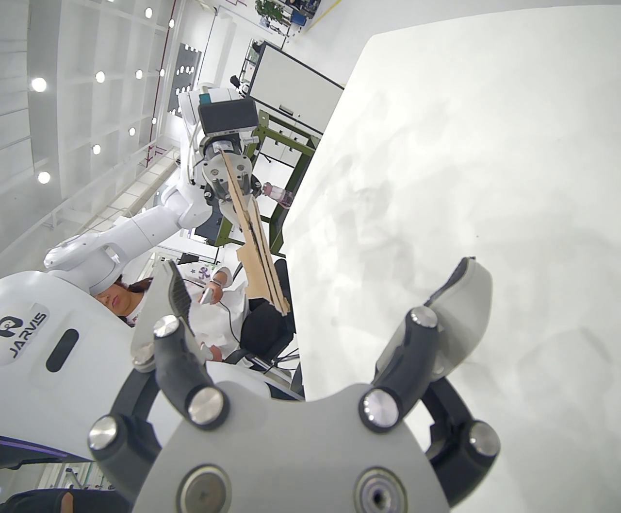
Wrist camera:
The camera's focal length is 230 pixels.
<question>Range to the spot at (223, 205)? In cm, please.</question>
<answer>approximately 33.1 centimetres</answer>
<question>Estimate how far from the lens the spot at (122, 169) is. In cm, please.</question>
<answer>approximately 542.1 centimetres</answer>
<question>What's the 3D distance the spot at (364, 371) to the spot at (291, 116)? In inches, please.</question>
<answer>approximately 65.4 inches</answer>
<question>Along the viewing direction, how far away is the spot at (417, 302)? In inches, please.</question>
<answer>approximately 10.1 inches</answer>
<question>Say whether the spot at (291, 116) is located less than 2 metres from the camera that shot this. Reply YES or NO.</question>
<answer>YES</answer>
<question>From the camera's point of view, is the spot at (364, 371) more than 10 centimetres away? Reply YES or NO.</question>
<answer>YES</answer>
